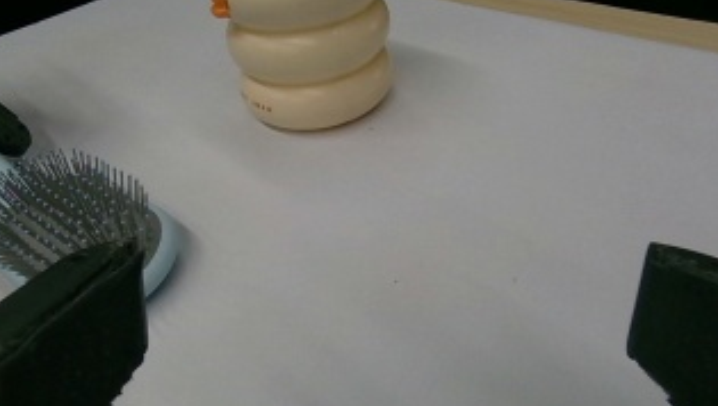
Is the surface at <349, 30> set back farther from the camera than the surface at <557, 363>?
Yes.

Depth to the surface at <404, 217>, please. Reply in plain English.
Somewhere near 25 cm.

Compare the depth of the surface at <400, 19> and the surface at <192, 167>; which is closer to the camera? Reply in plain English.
The surface at <192, 167> is in front.

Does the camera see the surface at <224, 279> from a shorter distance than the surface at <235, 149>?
Yes.

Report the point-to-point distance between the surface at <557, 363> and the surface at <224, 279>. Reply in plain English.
I get 15 cm.

